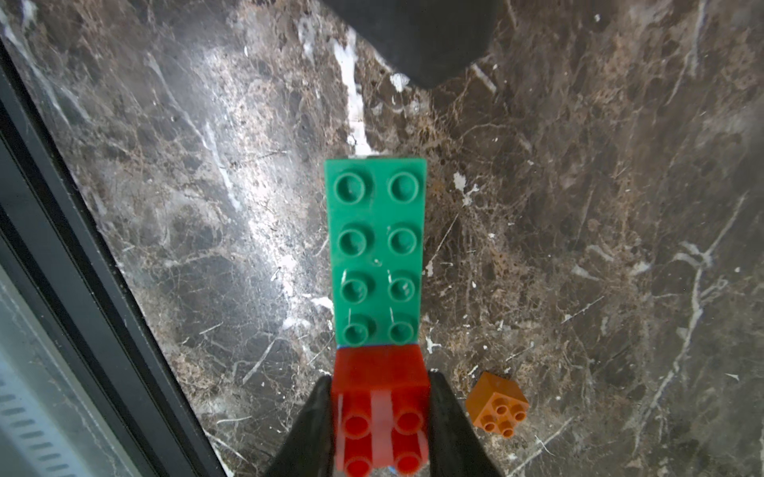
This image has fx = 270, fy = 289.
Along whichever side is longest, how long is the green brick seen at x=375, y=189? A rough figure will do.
About 6 centimetres

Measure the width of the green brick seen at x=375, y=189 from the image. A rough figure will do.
About 3 centimetres

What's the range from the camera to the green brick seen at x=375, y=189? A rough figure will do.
About 8 centimetres

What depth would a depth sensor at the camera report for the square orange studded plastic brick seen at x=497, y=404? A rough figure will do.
About 19 centimetres

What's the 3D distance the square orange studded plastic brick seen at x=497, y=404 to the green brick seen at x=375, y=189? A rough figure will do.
About 19 centimetres

